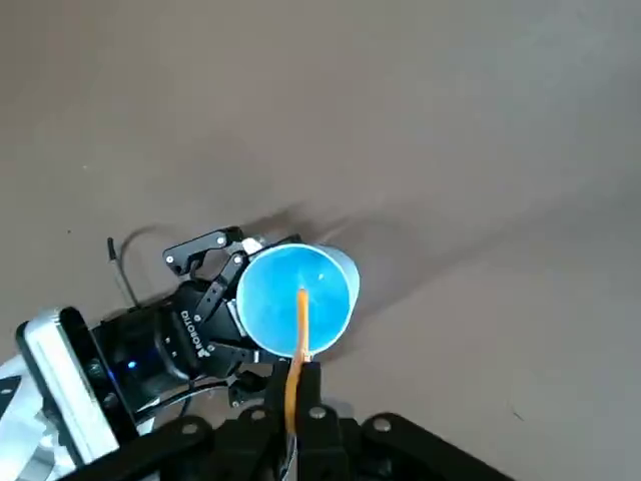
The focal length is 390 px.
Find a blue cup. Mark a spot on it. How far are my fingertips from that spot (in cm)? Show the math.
Where the fingertips would meet: pixel (300, 378), depth: about 15.6 cm
Blue cup: pixel (270, 283), depth: about 26.5 cm
Forward = object depth - fingertip depth = 26.5 - 15.6 = 10.9 cm
Right of the fingertips: about -2.6 cm
Down from the fingertips: about -2.7 cm
Total distance = sqrt(forward^2 + right^2 + down^2) = sqrt(10.9^2 + (-2.6)^2 + (-2.7)^2) = 11.5 cm
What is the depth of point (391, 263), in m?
0.316
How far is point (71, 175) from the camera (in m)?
0.390
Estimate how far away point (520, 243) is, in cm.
28.9
